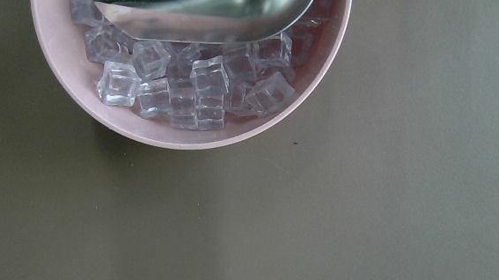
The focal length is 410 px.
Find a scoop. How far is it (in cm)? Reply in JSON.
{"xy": [176, 5], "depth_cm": 25.3}
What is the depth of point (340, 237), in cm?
34.4
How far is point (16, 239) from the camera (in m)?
0.362
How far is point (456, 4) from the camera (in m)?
0.328
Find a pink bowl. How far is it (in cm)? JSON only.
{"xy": [61, 38], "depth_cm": 27.1}
